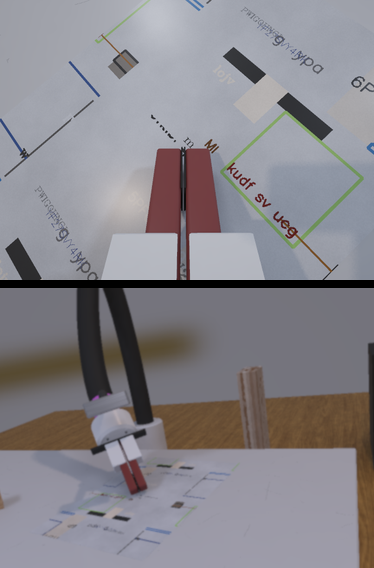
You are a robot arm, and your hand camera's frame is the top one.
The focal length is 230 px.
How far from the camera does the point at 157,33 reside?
0.546 feet

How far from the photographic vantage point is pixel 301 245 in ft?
0.40

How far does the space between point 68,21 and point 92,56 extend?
4.1 centimetres

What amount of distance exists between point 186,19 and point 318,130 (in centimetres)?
11.7

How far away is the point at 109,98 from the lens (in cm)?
15.8

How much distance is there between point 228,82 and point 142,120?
6.2 cm

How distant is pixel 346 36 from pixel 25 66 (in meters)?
0.23

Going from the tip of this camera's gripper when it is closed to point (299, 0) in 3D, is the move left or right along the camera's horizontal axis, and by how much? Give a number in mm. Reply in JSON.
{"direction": "right", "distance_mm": 80}

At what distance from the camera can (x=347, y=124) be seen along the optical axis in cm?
13.4

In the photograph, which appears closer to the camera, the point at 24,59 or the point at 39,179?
the point at 39,179

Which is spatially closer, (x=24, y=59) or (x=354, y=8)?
(x=354, y=8)

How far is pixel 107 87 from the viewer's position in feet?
0.53

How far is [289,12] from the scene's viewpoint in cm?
15.7

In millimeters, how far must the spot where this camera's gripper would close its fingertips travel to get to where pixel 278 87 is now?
75

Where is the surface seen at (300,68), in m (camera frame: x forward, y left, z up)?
(0.146, -0.073, 0.046)

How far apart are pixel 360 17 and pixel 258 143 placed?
109 mm

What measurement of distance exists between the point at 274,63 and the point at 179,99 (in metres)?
0.07

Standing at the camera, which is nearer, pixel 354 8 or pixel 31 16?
pixel 354 8

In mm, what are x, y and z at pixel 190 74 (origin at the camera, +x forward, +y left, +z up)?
(155, -2, 45)

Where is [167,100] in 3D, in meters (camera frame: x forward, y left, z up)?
(0.152, 0.013, 0.026)

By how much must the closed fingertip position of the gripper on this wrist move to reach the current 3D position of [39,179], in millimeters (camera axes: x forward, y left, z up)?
(17, 95, -15)

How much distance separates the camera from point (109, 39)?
0.559 feet

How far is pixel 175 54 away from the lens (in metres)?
0.16

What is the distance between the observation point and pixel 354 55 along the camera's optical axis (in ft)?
0.47
